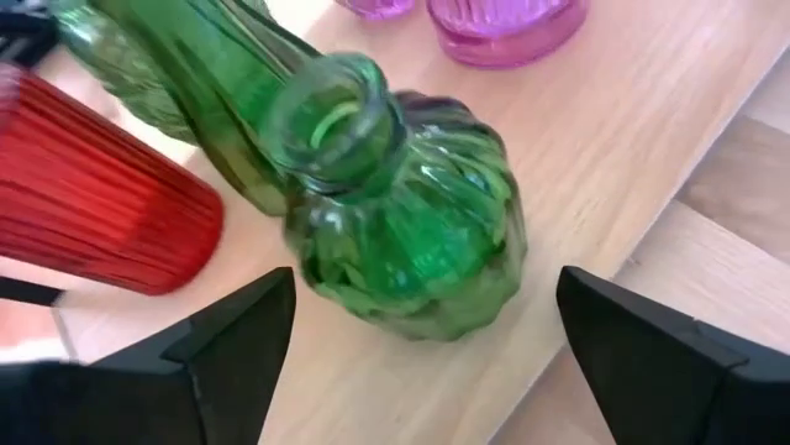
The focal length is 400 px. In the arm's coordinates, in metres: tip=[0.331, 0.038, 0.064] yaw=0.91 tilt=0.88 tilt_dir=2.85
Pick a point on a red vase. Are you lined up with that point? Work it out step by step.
Red vase: at (111, 215)
Spot straight below the gripper: (431, 289)
Gap right in the picture ≈ -0.148 m
Gap up in the picture ≈ 0.048 m
Picture right, in the arm's axes = (cos(yaw), sin(yaw)) = (cos(0.91), sin(0.91)) = (0.614, 0.790)
Picture up, in the arm's axes = (-sin(yaw), cos(yaw)) = (-0.790, 0.614)
Move = gap right × picture right + gap up × picture up = -0.148 × (0.614, 0.790) + 0.048 × (-0.790, 0.614) = (-0.129, -0.087) m
Target = tip + move = (0.331, 0.038) + (-0.129, -0.087) = (0.202, -0.049) m
Length of the move = √((-0.129)² + (-0.087)²) = 0.156 m
Lined up (within 0.02 m)? 0.156 ≥ 0.02, so no
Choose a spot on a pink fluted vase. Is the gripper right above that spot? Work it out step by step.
Pink fluted vase: at (498, 32)
Spot straight below the gripper: (431, 289)
Gap right in the picture ≈ 0.025 m
Gap up in the picture ≈ 0.122 m
Picture right, in the arm's axes = (cos(yaw), sin(yaw)) = (cos(0.91), sin(0.91)) = (0.614, 0.790)
Picture up, in the arm's axes = (-sin(yaw), cos(yaw)) = (-0.790, 0.614)
Move = gap right × picture right + gap up × picture up = 0.025 × (0.614, 0.790) + 0.122 × (-0.790, 0.614) = (-0.081, 0.095) m
Target = tip + move = (0.331, 0.038) + (-0.081, 0.095) = (0.250, 0.133) m
Length of the move = √((-0.081)² + 0.095²) = 0.125 m
Lined up (within 0.02 m)? 0.125 ≥ 0.02, so no
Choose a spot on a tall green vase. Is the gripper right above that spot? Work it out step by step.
Tall green vase: at (226, 57)
Spot straight below the gripper: (431, 289)
Gap right in the picture ≈ -0.058 m
Gap up in the picture ≈ 0.078 m
Picture right, in the arm's axes = (cos(yaw), sin(yaw)) = (cos(0.91), sin(0.91)) = (0.614, 0.790)
Picture up, in the arm's axes = (-sin(yaw), cos(yaw)) = (-0.790, 0.614)
Move = gap right × picture right + gap up × picture up = -0.058 × (0.614, 0.790) + 0.078 × (-0.790, 0.614) = (-0.097, 0.002) m
Target = tip + move = (0.331, 0.038) + (-0.097, 0.002) = (0.234, 0.040) m
Length of the move = √((-0.097)² + 0.002²) = 0.097 m
Lined up (within 0.02 m)? 0.097 ≥ 0.02, so no
